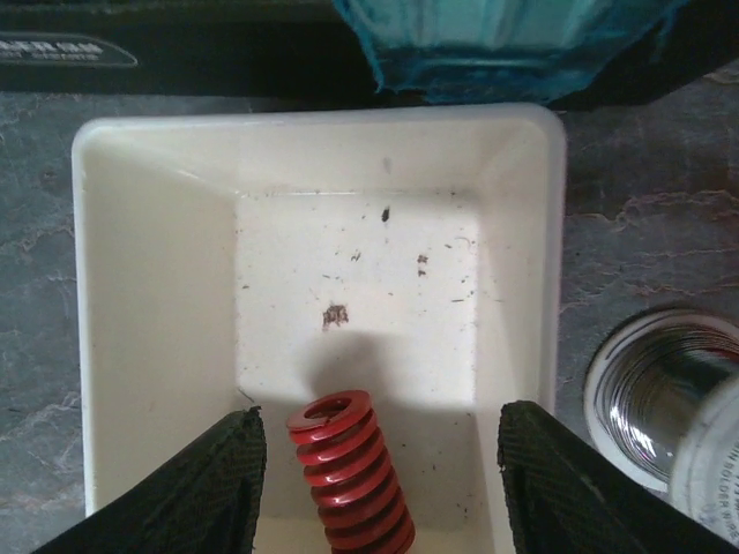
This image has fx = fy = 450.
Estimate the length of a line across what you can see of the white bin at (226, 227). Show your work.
Actual size ≈ 10.6 cm
Edges: (81, 335), (556, 328)
Apparent size = √((556 - 81)² + (335 - 328)²) = 475 px
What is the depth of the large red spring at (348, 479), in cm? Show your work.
Actual size ≈ 2.7 cm
Edges: (310, 493), (391, 465)
Apparent size = √((391 - 310)² + (493 - 465)²) = 86 px
Depth = focal length × actual size / apparent size = 450 × 2.7 / 86 = 14.1 cm
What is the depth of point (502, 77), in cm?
8.8
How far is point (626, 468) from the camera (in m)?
0.157
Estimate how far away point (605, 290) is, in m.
0.157
